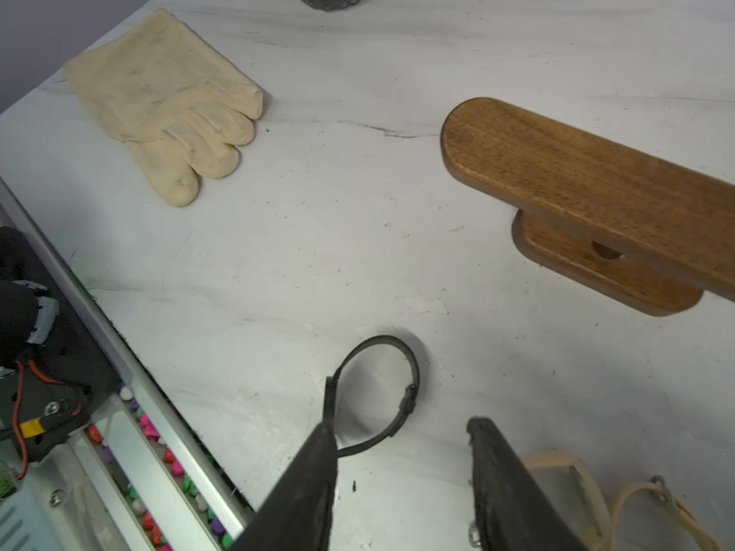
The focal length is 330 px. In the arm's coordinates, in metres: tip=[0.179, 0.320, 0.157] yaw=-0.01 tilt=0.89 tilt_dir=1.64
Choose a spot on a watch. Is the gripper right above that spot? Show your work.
Watch: at (407, 401)
Where the gripper would land: (422, 421)
Offset right in the picture ≈ -0.010 m
Offset up in the picture ≈ 0.011 m
Picture right, in the arm's axes = (cos(yaw), sin(yaw)) = (cos(-0.01), sin(-0.01)) = (1.000, -0.010)
Picture up, in the arm's axes = (-sin(yaw), cos(yaw)) = (0.010, 1.000)
Move = offset right · picture right + offset up · picture up = -0.010 · (1.000, -0.010) + 0.011 · (0.010, 1.000) = (-0.010, 0.011) m
Goal = tip + move = (0.179, 0.320) + (-0.010, 0.011) = (0.169, 0.331) m
Length of the move = √((-0.010)² + 0.011²) = 0.015 m
Lined up (within 0.02 m)? 0.015 < 0.02, so yes
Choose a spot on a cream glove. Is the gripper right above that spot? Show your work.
Cream glove: at (166, 106)
Where the gripper would land: (422, 421)
Offset right in the picture ≈ -0.252 m
Offset up in the picture ≈ 0.264 m
Picture right, in the arm's axes = (cos(yaw), sin(yaw)) = (cos(-0.01), sin(-0.01)) = (1.000, -0.010)
Picture up, in the arm's axes = (-sin(yaw), cos(yaw)) = (0.010, 1.000)
Move = offset right · picture right + offset up · picture up = -0.252 · (1.000, -0.010) + 0.264 · (0.010, 1.000) = (-0.249, 0.267) m
Goal = tip + move = (0.179, 0.320) + (-0.249, 0.267) = (-0.070, 0.587) m
Length of the move = √((-0.249)² + 0.267²) = 0.365 m
Lined up (within 0.02 m)? 0.365 ≥ 0.02, so no
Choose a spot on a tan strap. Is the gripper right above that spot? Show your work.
Tan strap: at (550, 456)
Where the gripper would land: (422, 421)
Offset right in the picture ≈ 0.074 m
Offset up in the picture ≈ -0.016 m
Picture right, in the arm's axes = (cos(yaw), sin(yaw)) = (cos(-0.01), sin(-0.01)) = (1.000, -0.010)
Picture up, in the arm's axes = (-sin(yaw), cos(yaw)) = (0.010, 1.000)
Move = offset right · picture right + offset up · picture up = 0.074 · (1.000, -0.010) + (-0.016) · (0.010, 1.000) = (0.074, -0.017) m
Goal = tip + move = (0.179, 0.320) + (0.074, -0.017) = (0.253, 0.303) m
Length of the move = √(0.074² + (-0.017)²) = 0.076 m
Lined up (within 0.02 m)? 0.076 ≥ 0.02, so no
